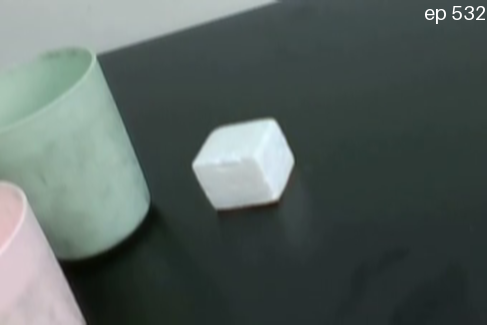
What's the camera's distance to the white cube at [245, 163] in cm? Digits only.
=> 38.0
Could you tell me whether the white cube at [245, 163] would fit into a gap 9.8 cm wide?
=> Yes.
